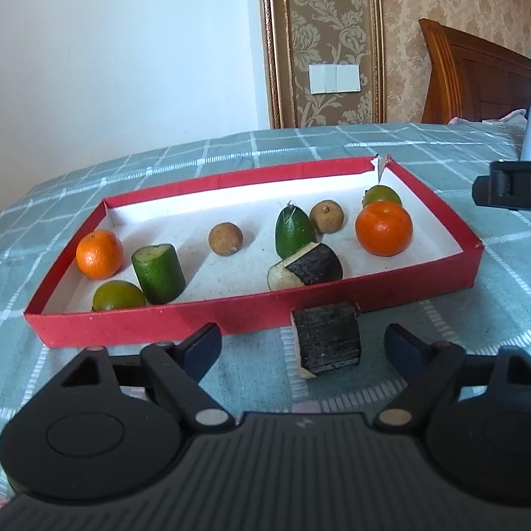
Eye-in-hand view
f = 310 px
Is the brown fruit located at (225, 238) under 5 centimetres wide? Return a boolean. True
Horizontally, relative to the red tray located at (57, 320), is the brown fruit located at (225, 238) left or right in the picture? right
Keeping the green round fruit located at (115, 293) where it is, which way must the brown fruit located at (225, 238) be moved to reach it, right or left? left
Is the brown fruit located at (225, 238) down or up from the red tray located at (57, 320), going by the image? up
